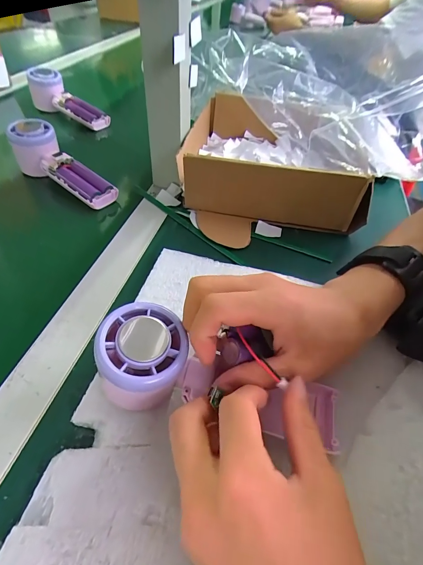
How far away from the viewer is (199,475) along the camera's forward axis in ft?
0.438

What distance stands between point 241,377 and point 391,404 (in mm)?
123

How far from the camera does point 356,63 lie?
0.395 meters

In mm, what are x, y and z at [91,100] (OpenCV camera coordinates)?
(-565, -857, 1462)

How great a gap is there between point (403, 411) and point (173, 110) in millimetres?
353

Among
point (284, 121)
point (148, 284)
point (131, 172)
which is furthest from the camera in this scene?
point (131, 172)

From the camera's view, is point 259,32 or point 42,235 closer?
point 42,235

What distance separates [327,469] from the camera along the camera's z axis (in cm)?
14.8

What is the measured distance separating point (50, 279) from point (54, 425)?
1.983ft

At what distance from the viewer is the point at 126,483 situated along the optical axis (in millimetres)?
185

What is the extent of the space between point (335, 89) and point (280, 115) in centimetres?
8.4

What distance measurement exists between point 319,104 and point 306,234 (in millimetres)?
195

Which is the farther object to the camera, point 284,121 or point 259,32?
point 259,32

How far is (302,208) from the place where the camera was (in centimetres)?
35.7

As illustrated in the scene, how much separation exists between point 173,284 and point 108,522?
7.03 inches

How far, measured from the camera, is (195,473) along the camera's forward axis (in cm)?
13.6

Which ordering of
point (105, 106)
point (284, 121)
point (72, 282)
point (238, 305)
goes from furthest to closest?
point (105, 106)
point (72, 282)
point (284, 121)
point (238, 305)

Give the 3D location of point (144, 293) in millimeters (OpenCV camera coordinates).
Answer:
(-61, 10, 281)

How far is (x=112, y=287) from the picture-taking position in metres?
0.307

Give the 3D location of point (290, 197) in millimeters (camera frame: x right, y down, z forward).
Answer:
(88, -95, 348)

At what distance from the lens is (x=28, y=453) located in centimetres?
20.3

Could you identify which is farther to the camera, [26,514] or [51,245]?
[51,245]

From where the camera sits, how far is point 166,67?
0.992ft
